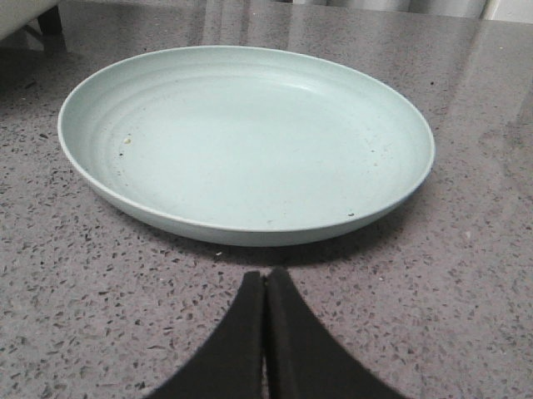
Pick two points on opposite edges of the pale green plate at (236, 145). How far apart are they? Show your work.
Real size ≈ 18.1 cm
Edges: (59, 130), (432, 161)
Apparent size = √((432 - 59)² + (161 - 130)²) = 374 px
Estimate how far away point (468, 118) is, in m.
0.313
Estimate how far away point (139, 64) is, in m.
0.275
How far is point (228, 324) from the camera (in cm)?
8.4
